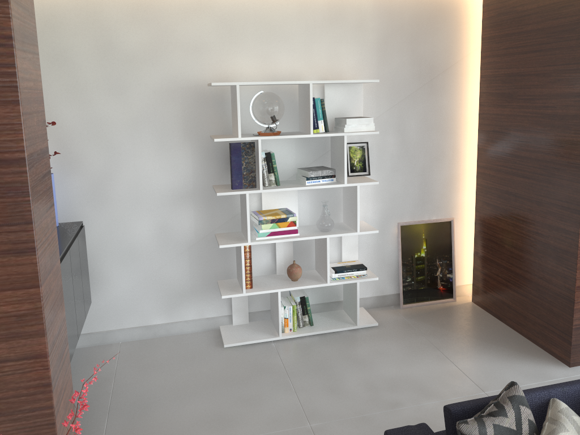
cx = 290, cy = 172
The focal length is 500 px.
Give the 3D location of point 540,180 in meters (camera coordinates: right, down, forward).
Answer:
(1.65, 0.05, 3.28)

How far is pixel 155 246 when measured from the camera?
3.56 metres

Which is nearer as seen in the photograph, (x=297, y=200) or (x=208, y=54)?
(x=208, y=54)

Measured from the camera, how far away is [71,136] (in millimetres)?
3316

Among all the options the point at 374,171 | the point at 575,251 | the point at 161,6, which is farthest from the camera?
the point at 374,171

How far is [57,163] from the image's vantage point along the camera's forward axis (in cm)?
332

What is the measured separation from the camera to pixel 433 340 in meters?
3.52

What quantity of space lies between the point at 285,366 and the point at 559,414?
71.2 inches

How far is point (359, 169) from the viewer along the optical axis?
3805 millimetres

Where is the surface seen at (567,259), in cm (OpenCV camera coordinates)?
(172, 54, 310)

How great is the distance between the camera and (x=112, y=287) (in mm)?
3530

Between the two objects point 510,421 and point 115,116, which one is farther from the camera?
point 115,116

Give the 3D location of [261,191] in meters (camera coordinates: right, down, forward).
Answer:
(-0.19, 0.12, 3.37)

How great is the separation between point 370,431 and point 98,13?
2970 mm

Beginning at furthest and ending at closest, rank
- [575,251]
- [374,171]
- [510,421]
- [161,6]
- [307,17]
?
[374,171] > [307,17] > [161,6] > [575,251] > [510,421]

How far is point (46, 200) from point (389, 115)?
343 centimetres

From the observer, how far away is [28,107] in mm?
571

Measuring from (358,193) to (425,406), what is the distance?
1404mm

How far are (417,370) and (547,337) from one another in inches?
36.7

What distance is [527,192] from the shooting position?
11.2 ft

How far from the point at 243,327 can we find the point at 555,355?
213 centimetres

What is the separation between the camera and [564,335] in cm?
316

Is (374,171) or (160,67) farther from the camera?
(374,171)
